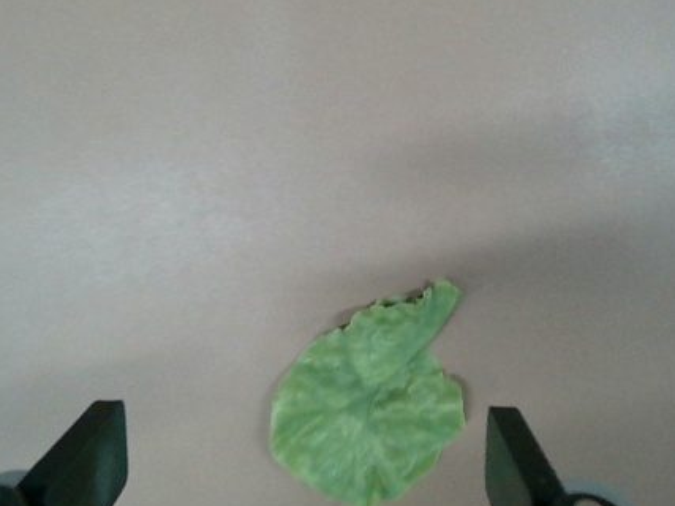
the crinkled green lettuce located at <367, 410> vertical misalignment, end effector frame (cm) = 7.9 down
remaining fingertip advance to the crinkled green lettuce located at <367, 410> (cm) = 19.7
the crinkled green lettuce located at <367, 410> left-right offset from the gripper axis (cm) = 2.3 right
